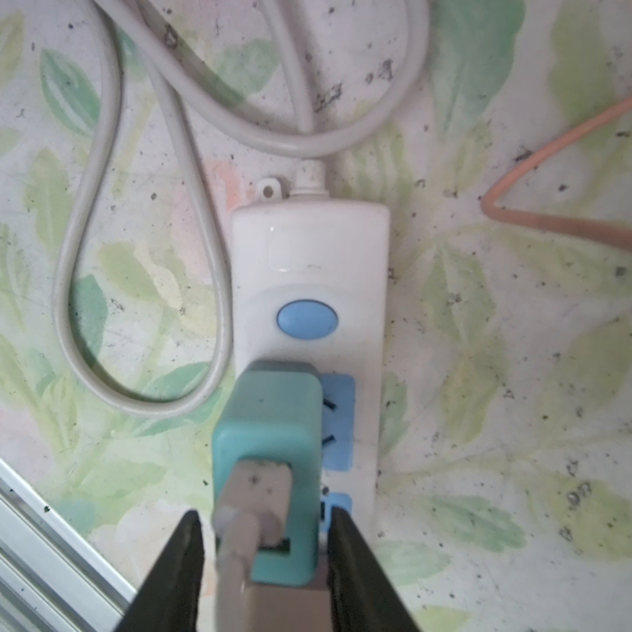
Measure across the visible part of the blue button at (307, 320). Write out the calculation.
True span ≈ 2.0 cm
Edge pixels: (276, 320), (337, 320)
Apparent span = 337 − 276 = 61 px
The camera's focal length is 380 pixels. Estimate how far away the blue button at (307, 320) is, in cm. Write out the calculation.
Distance = focal length × true span / apparent span = 380 × 2.0 / 61 = 12.5 cm
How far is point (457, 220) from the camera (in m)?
0.138
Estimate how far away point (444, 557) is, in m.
0.166
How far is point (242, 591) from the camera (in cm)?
6.6
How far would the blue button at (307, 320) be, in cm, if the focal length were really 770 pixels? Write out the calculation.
Distance = focal length × true span / apparent span = 770 × 2.0 / 61 = 25.2 cm
